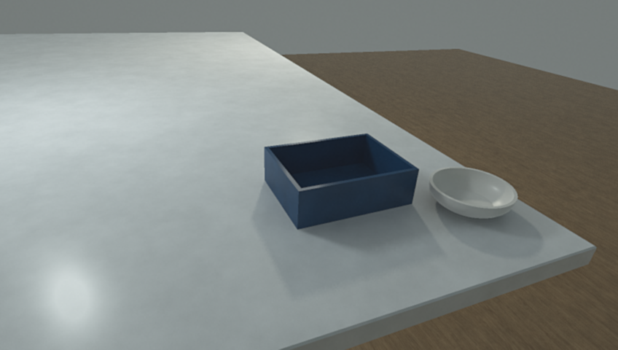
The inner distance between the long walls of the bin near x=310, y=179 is 4.8 inches.
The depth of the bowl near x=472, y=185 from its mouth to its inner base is 1.1 inches.
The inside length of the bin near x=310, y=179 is 6.4 inches.
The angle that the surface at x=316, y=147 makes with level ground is 90 deg.
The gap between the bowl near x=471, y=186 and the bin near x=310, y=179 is 0.9 inches.
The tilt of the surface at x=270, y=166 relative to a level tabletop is 90 deg.
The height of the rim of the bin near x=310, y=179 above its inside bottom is 1.9 inches.
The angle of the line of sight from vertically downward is 62 deg.
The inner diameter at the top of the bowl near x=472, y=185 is 4.2 inches.
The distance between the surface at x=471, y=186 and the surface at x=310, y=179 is 9.5 inches.
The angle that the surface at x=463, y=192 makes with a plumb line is 89 deg.
